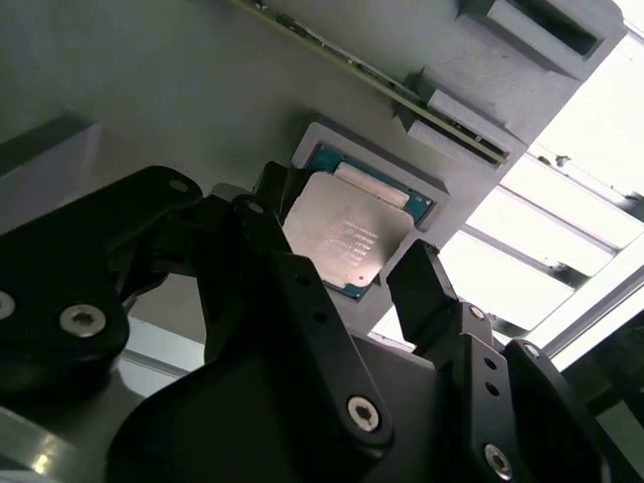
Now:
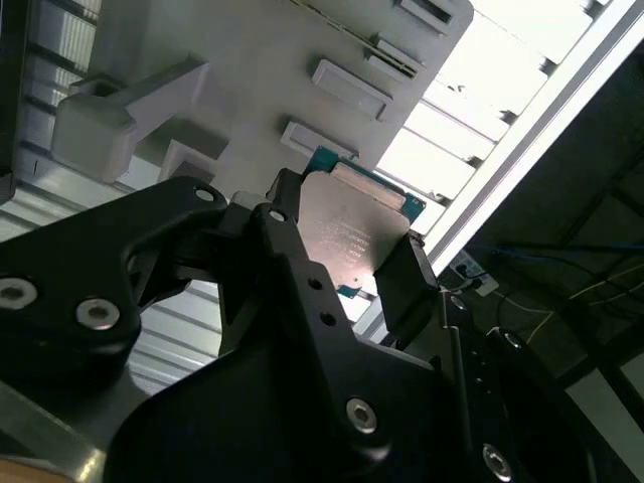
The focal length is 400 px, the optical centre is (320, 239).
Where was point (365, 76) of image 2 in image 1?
[395, 149]
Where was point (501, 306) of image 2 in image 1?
hidden
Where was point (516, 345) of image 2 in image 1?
on the gripper
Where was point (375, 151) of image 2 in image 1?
hidden
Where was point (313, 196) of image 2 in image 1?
moved
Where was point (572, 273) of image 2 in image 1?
hidden
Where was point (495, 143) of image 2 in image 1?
[614, 250]
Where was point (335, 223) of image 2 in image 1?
moved
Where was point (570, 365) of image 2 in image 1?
[593, 395]
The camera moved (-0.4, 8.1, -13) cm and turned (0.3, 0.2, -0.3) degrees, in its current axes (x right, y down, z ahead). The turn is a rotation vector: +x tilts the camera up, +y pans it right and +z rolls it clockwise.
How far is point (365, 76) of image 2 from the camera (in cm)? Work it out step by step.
Same point in image 1: (395, 149)
Lens distortion: small
With the camera's turn undone = (395, 149) rotated by (-0.3, -0.2, 0.3) degrees = (394, 152)
Shift in y = 152 - 76 = 76 px
Pixels from centre = 152 - 239 = -87 px
Depth = (focal length * move down - pixels from centre * move ahead) / shift = (400 * 8.1 - (-87) * (-13)) / 76 = (3240 - 1131) / 76 = 2109 / 76 = 27.8 cm
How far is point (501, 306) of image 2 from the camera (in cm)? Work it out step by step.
Same point in image 1: hidden, so can't triangulate
Estimated depth: about 145.4 cm
